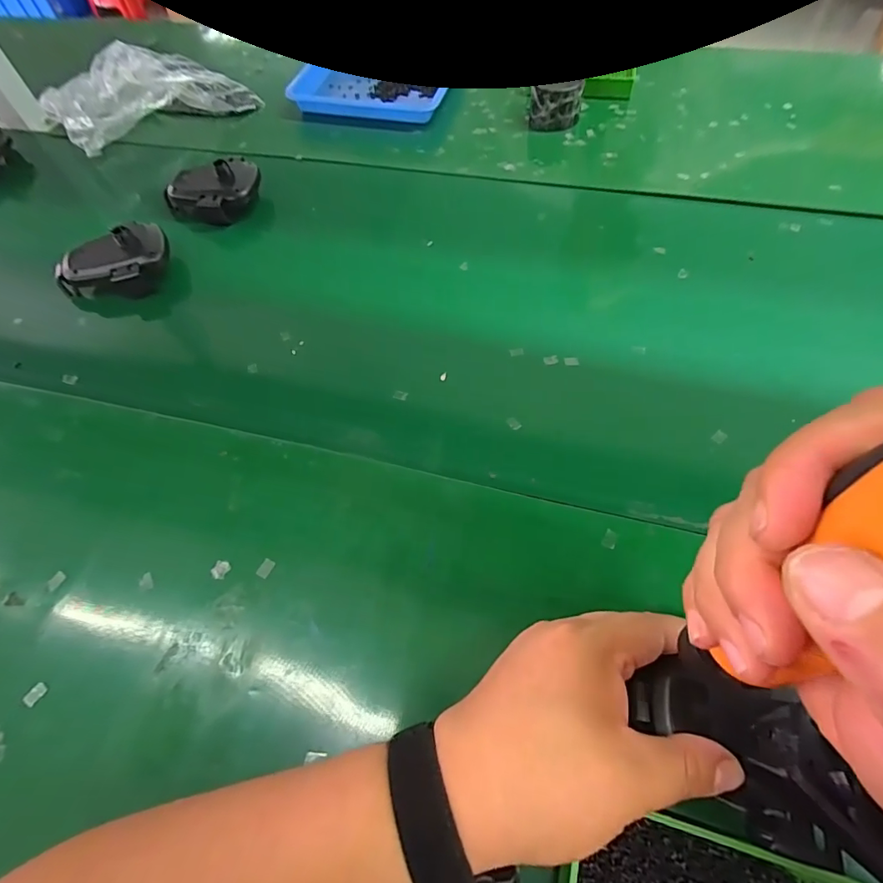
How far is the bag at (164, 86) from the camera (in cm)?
65.5
